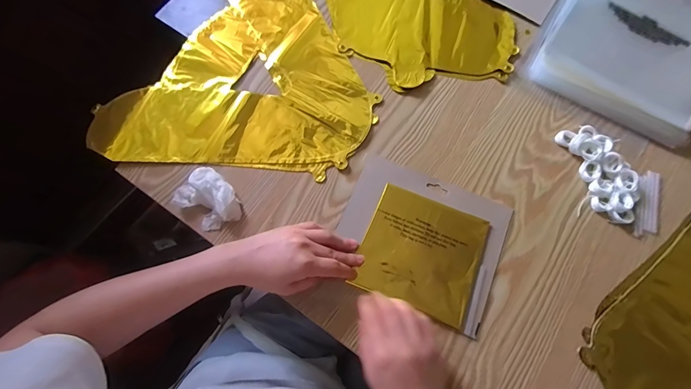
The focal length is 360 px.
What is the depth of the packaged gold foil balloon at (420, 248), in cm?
43.1
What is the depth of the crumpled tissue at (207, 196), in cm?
43.1
